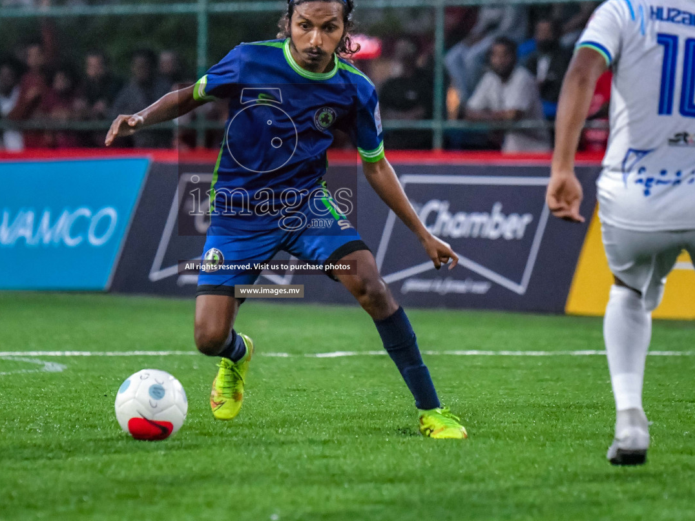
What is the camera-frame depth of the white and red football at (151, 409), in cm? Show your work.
Opposite edges: (115, 404), (187, 404)
Real size across the line of sight: about 29.3 cm
Apparent size = 187 - 115 = 72 px
Focal length: about 2630 px
Distance from the camera = focal length * real size / apparent size = 2630 * 29.3 / 72 = 1070.3 cm
